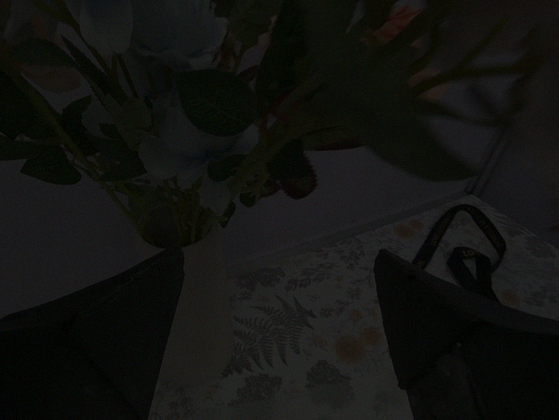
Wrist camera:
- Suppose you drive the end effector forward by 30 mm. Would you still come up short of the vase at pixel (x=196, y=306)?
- Yes.
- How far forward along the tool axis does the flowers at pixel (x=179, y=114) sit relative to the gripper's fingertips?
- Roughly 60 mm.
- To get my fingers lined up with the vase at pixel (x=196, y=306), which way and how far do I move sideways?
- 79 mm to the left.
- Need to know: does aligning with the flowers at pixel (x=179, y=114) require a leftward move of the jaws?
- Yes.
